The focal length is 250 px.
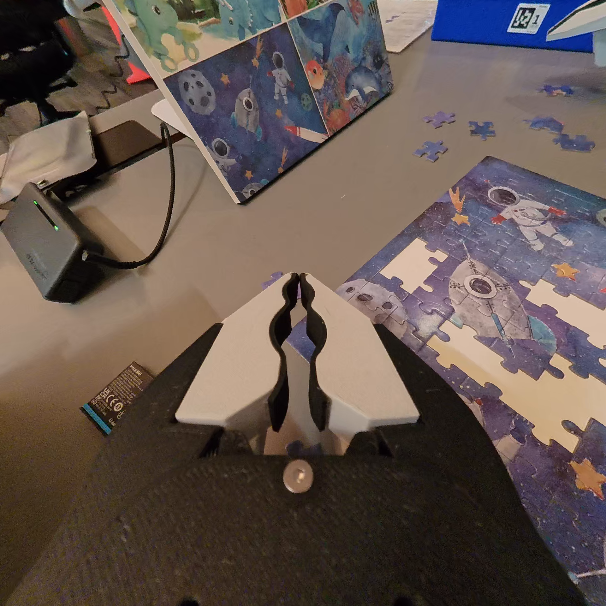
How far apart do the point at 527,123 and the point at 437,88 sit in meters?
0.133

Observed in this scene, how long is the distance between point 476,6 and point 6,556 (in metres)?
0.781

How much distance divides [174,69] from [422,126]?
0.278 m

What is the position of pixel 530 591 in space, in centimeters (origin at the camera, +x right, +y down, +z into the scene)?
(3.4, 4.3, 3.8)

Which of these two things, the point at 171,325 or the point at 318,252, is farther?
the point at 318,252

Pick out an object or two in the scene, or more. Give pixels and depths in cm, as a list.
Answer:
- space puzzle (491, 328): 18.1 cm
- small black labelled battery (116, 396): 16.5 cm
- dark grey box-shaped adapter (42, 246): 21.3 cm
- grey table (229, 236): 24.8 cm

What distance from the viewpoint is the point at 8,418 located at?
0.573ft

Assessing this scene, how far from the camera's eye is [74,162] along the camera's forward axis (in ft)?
0.963

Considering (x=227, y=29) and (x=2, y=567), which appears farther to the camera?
(x=227, y=29)

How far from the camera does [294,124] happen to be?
28.1cm

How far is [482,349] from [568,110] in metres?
0.361

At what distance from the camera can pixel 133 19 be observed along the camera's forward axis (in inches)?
7.31

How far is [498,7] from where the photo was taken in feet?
1.268

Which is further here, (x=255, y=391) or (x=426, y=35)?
(x=426, y=35)

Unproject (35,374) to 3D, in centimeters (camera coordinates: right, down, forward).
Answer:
(-19.9, 5.4, 19.0)

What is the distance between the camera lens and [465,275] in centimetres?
20.5

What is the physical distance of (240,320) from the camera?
0.324 ft

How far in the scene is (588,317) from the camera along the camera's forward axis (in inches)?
7.10
